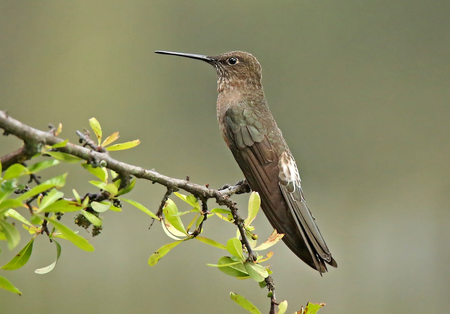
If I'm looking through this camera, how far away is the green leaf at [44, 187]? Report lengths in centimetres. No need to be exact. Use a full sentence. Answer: Along the camera's viewing axis, the green leaf at [44, 187] is 43 cm out.
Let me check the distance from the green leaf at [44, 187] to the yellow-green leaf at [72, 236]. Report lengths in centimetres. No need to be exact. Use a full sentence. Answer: The distance separating the green leaf at [44, 187] and the yellow-green leaf at [72, 236] is roughly 4 cm.
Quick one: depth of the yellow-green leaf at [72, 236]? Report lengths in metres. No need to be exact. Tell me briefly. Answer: The depth of the yellow-green leaf at [72, 236] is 0.44 m.
